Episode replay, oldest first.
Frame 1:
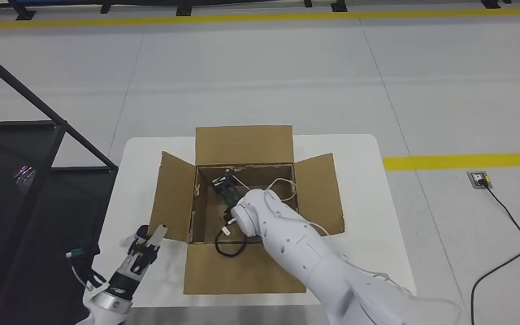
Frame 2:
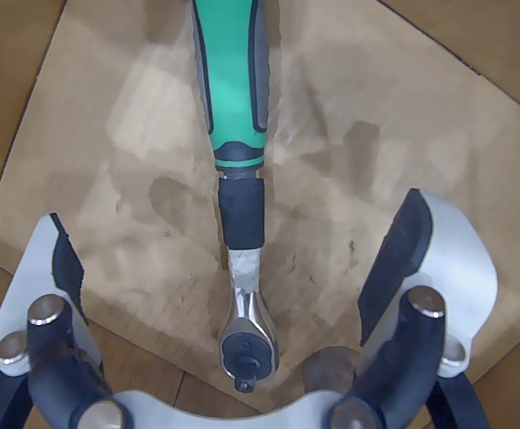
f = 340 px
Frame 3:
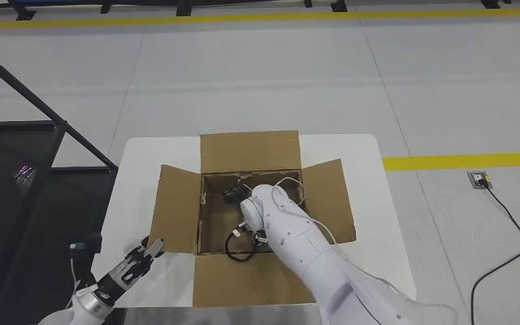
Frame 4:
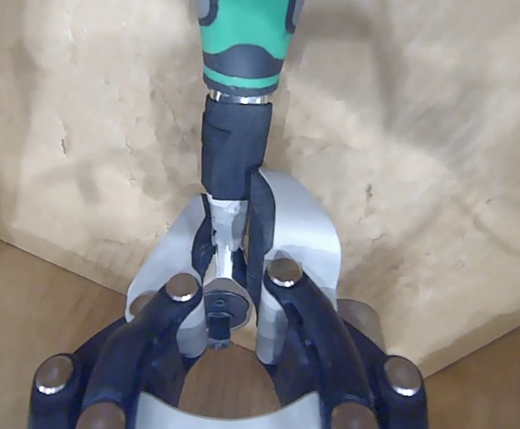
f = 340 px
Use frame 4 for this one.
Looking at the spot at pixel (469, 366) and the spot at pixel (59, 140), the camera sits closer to the spot at pixel (59, 140).
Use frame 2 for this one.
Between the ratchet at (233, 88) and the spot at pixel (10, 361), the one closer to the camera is the spot at pixel (10, 361).
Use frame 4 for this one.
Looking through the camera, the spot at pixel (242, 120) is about 11.1 cm away.
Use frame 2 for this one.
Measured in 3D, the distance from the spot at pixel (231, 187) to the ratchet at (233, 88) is 4.5 cm.
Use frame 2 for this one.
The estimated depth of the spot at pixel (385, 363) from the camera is 6.9 cm.
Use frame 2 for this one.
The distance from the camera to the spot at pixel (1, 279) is 19.7 cm.
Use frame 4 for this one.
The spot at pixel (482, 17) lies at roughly 10.4 cm from the camera.
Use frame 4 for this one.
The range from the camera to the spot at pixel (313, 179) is 15.0 cm.
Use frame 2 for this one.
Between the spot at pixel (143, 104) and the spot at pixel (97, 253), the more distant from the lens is the spot at pixel (97, 253).
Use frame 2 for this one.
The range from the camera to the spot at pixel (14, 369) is 7.6 cm.
